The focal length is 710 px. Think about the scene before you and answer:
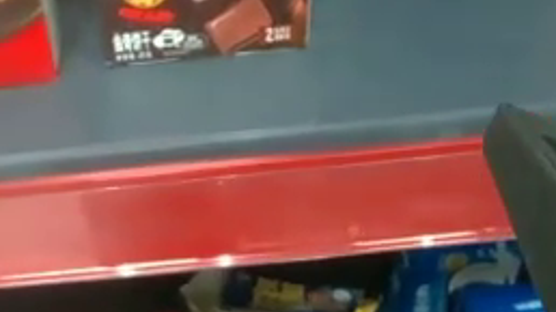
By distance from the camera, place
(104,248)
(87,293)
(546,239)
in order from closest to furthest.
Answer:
(546,239) → (104,248) → (87,293)

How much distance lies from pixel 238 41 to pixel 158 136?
0.07 metres

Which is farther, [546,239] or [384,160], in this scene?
[384,160]

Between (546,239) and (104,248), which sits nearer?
(546,239)

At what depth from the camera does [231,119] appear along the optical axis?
278mm

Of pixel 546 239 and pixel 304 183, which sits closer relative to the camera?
pixel 546 239

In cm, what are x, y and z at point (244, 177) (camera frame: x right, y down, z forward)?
(-1.3, 0.8, 26.1)

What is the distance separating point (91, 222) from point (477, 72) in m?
0.17

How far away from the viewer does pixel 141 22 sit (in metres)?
0.29

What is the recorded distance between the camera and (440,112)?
0.28m

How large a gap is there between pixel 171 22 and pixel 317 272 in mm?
313

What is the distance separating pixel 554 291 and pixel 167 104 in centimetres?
19.7

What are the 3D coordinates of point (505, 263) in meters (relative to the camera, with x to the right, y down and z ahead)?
(0.187, 0.091, 0.632)

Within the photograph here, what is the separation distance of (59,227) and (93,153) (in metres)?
0.03

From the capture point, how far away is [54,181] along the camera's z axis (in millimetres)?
251

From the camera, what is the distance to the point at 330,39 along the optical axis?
32.5cm

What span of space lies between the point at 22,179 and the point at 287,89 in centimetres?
11.2

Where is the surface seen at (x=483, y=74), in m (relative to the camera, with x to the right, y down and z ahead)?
(0.082, -0.033, 0.307)

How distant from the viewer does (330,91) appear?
294 millimetres

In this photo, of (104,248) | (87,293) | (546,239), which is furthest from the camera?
(87,293)

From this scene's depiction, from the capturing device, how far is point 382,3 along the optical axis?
1.159 feet

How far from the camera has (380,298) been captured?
547 millimetres

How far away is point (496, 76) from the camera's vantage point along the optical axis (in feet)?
1.00
